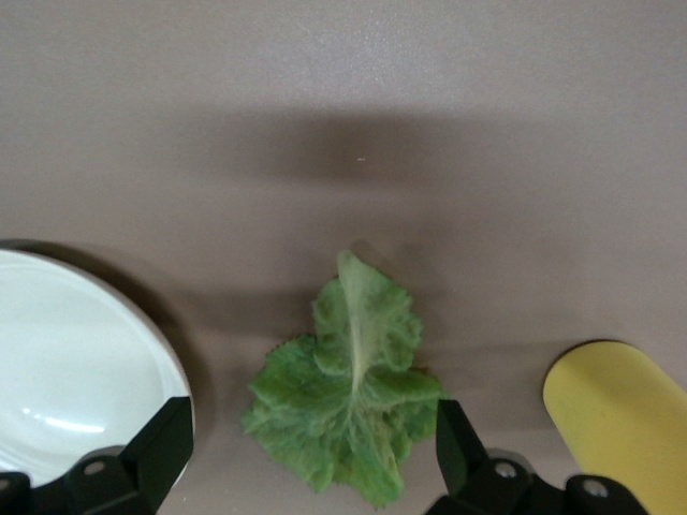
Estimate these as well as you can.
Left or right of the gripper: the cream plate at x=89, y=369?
left
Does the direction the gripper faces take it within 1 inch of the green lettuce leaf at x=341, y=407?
no
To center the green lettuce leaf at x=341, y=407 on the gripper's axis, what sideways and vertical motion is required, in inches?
right by 0.4 inches and down by 1.4 inches
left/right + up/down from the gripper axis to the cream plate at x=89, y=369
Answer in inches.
left by 5.9 inches and down by 0.8 inches
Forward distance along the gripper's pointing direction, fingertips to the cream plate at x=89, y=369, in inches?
approx. 3.7 inches
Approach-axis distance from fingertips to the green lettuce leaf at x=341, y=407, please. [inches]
approx. 2.9 inches
